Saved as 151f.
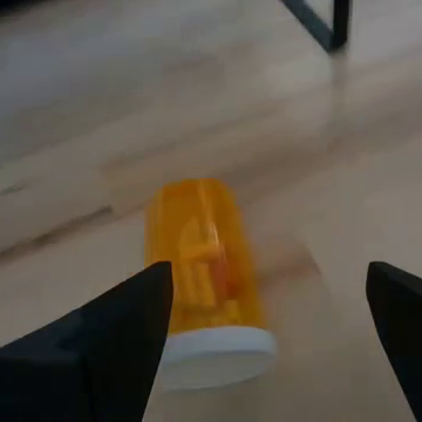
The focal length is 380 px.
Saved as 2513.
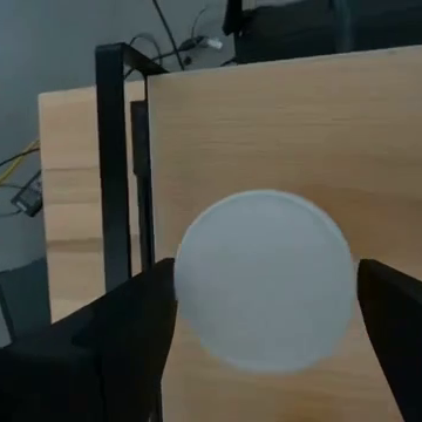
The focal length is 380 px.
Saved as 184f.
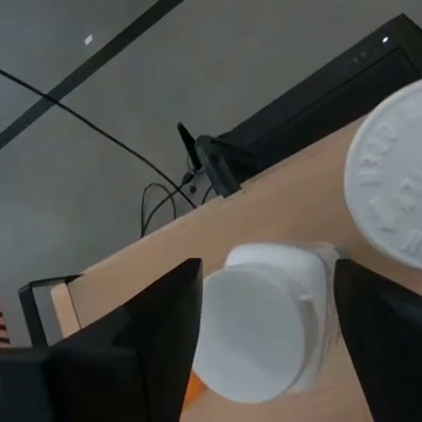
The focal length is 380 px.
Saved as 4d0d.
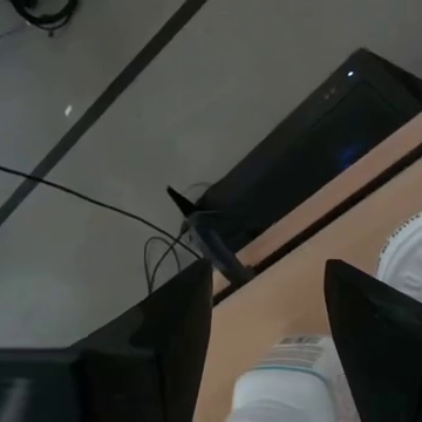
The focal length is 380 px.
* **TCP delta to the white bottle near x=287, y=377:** Right: 7 mm, down: 45 mm, forward: 10 mm
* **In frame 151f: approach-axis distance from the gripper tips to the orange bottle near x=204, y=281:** 17 mm
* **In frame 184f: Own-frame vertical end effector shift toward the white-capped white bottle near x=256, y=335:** Down
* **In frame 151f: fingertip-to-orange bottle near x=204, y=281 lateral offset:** Left: 22 mm
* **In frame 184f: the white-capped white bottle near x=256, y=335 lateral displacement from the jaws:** Left: 6 mm
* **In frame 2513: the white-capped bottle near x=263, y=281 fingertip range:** 16 mm
